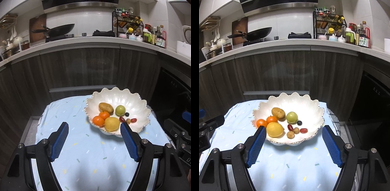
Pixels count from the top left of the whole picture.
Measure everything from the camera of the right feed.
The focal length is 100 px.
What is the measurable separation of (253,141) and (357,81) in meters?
0.786

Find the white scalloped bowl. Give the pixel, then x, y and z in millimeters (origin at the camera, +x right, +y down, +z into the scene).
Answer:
[308, 103], at (64, 34, 437)

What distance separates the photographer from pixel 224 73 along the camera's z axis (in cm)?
69.2

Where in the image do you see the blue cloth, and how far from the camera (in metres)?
(286, 170), 0.221 metres

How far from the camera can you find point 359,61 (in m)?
0.559

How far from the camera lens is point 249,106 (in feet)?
1.636

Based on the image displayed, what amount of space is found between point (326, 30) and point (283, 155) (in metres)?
1.168

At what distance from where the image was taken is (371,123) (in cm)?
45.7

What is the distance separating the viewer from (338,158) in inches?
2.45

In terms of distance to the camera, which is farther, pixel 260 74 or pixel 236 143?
pixel 260 74

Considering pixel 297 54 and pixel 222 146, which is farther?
pixel 297 54

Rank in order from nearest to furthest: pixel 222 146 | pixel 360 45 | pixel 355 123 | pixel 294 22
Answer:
1. pixel 222 146
2. pixel 360 45
3. pixel 355 123
4. pixel 294 22

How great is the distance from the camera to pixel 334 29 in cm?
77.3

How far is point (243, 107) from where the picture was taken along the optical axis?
0.487m

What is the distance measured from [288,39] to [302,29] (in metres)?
0.615

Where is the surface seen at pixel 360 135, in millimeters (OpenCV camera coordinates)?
(511, 301, 570)

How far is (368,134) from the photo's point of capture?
473mm

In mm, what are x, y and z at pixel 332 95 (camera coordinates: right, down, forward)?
(307, -3, 732)

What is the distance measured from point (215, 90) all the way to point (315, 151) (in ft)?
3.517
